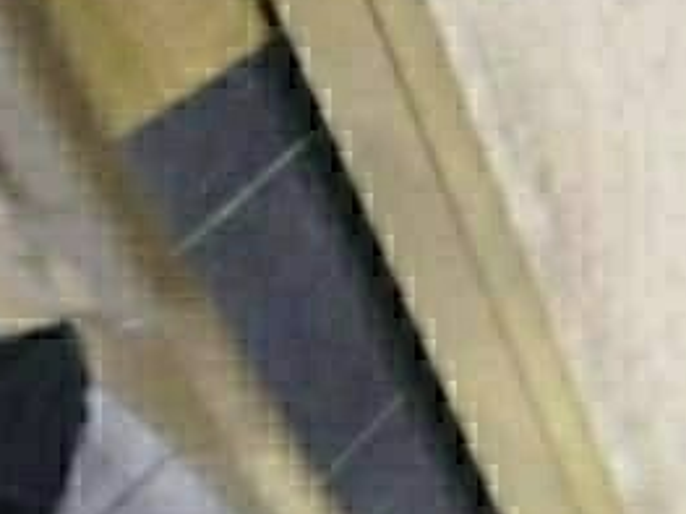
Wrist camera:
Between the spot at (533, 319) and the spot at (249, 116), which is at greater depth? -> spot at (249, 116)
Please estimate how far the spot at (533, 319) lies from the spot at (249, 116). In meters, please. Just the number. -> 0.78
Estimate the camera's range to the spot at (314, 384). In meters, please. Just the number. -> 1.37
Estimate the distance between the camera and the spot at (209, 181). In meters, please. Just the number. -> 1.26
Can you measure the spot at (314, 257) to the spot at (209, 181) (meters)? Just the number. -> 0.12
What depth would a depth sensor at the camera report for the spot at (314, 257) (meters)? Just the number. -> 1.35
